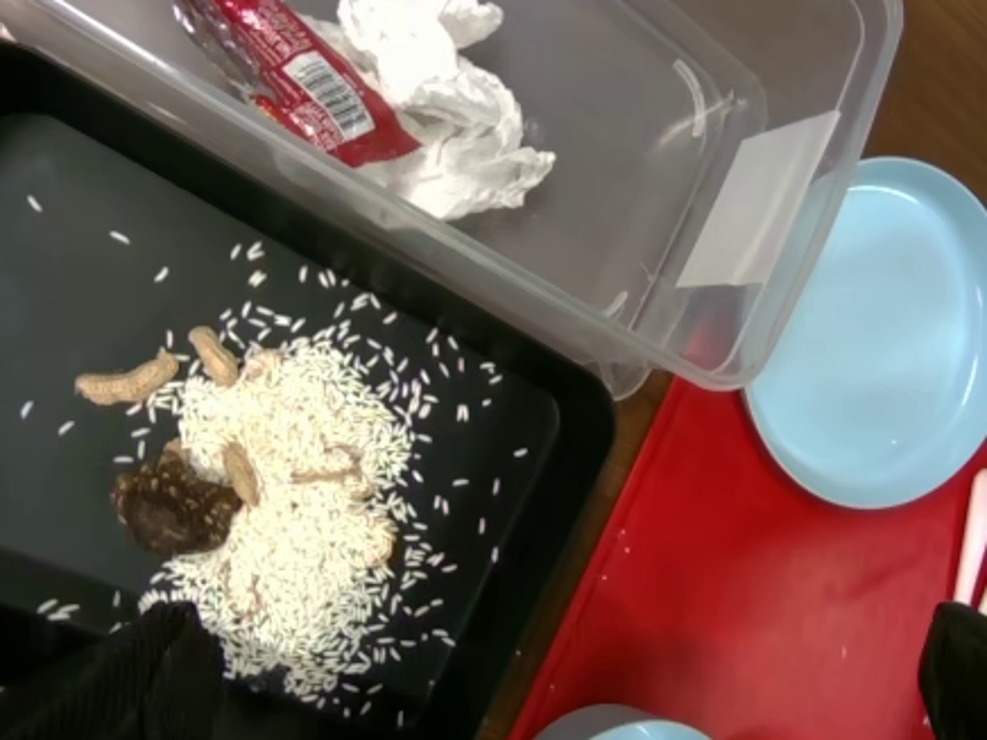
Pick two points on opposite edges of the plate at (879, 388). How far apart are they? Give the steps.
Real size ≈ 19.1 cm
Edge pixels: (824, 498), (975, 196)
Size in pixels = √((975 - 824)² + (498 - 196)²) = 338 px
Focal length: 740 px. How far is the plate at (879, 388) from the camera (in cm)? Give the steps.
Distance from the camera = focal length × real size / size in pixels = 740 × 19.1 / 338 = 41.8 cm
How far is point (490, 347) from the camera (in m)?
0.324
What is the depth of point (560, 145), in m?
0.343
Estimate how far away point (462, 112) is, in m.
0.282
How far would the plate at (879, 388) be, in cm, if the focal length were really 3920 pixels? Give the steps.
Distance from the camera = focal length × real size / size in pixels = 3920 × 19.1 / 338 = 221.5 cm
